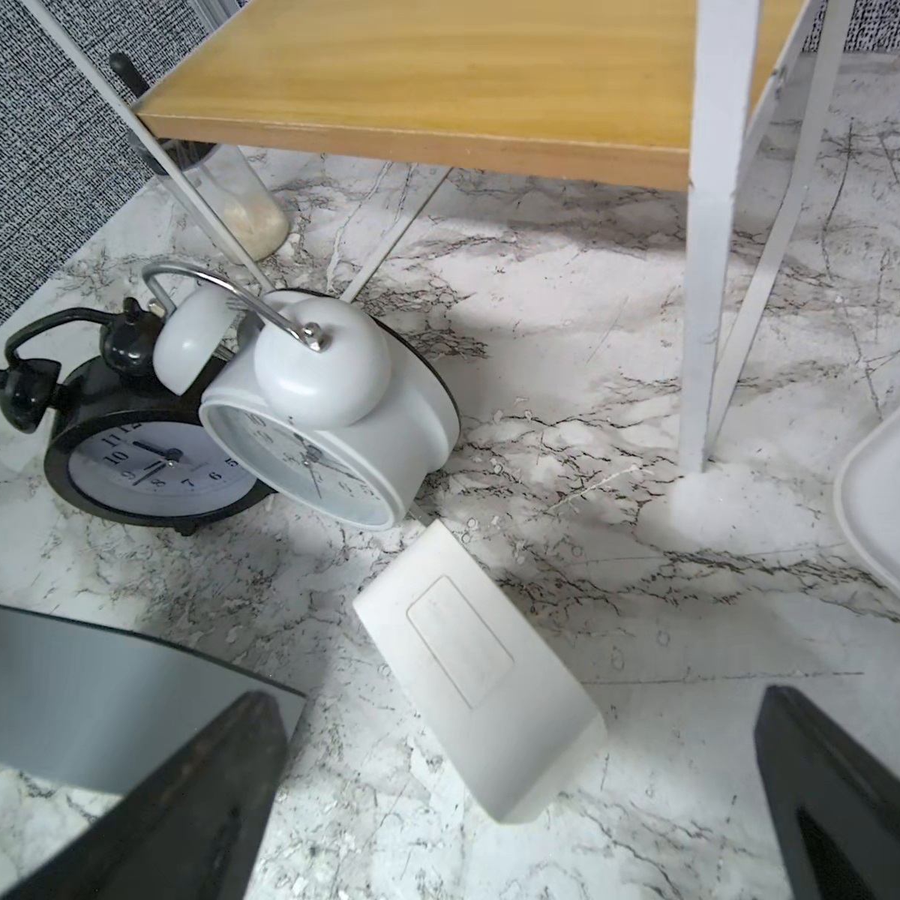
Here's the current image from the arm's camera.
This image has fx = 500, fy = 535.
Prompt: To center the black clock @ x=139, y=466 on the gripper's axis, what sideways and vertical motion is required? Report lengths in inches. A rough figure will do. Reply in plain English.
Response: The alignment correction needed for the black clock @ x=139, y=466 in the gripper's frame is 8 in to the left and 2 in down.

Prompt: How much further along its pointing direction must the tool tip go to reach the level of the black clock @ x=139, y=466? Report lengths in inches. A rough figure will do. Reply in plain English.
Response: The gripper's remaining advance to be level with the black clock @ x=139, y=466 is 7 in.

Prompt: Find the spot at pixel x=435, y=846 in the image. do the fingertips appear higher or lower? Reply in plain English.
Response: The fingertips are higher in the image.

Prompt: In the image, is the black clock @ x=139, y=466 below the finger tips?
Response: No.

